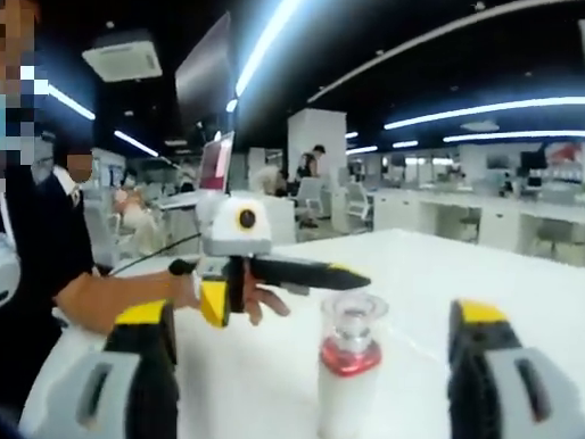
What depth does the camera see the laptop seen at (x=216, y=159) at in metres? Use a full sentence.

The camera is separated from the laptop seen at (x=216, y=159) by 0.95m.

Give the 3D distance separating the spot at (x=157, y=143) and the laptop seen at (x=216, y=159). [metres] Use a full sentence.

The real-world distance between the spot at (x=157, y=143) and the laptop seen at (x=216, y=159) is approximately 5.18m.

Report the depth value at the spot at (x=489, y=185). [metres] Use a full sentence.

The image puts the spot at (x=489, y=185) at a depth of 3.47m.

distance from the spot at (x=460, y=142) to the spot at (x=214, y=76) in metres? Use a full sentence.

The 3D distance between the spot at (x=460, y=142) and the spot at (x=214, y=76) comes to 5.61m.

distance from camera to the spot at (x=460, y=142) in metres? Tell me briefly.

The depth of the spot at (x=460, y=142) is 4.31m.

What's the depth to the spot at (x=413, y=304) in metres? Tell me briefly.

The spot at (x=413, y=304) lies at roughly 0.41m from the camera.

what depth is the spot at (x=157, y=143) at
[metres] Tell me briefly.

The depth at the spot at (x=157, y=143) is 4.90m.

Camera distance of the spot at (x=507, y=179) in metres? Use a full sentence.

The estimated depth of the spot at (x=507, y=179) from the camera is 3.15m.

